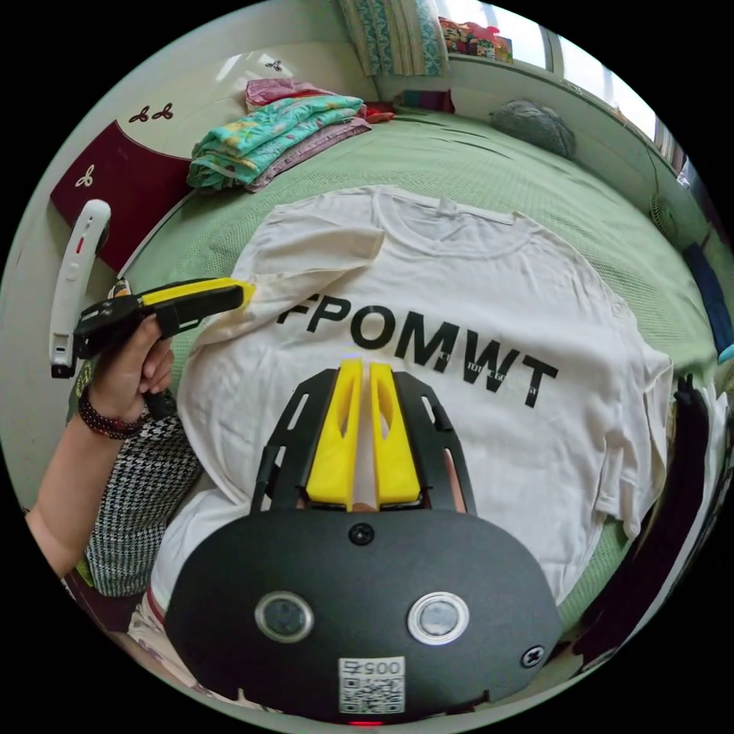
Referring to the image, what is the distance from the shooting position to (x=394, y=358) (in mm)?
174

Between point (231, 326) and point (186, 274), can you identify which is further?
point (186, 274)

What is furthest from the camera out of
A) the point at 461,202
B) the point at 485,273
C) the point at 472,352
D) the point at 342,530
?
the point at 461,202

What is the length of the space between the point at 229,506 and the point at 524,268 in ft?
1.38

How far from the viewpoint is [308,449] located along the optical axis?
7.1 centimetres

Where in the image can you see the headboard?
(116, 172)

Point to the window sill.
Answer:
[533, 70]

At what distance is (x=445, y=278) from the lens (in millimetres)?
189

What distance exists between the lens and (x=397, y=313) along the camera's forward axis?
0.18 m

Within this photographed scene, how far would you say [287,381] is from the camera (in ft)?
0.61

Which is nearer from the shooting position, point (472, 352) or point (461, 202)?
point (472, 352)

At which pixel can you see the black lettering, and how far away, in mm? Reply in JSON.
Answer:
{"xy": [427, 342], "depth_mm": 168}

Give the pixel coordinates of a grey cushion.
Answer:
(536, 127)

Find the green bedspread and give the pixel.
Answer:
(458, 164)

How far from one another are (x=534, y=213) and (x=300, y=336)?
0.37m

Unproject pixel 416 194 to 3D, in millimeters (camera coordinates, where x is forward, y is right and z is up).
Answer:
(241, 67, 252)

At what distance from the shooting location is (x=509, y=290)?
6.94 inches

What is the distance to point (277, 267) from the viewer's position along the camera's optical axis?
0.22 meters

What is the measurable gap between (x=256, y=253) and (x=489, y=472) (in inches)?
13.65

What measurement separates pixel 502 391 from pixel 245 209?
0.53m

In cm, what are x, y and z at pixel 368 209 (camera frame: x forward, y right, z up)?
(22.8, 0.0, 20.5)

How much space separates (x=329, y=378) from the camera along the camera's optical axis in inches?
4.08
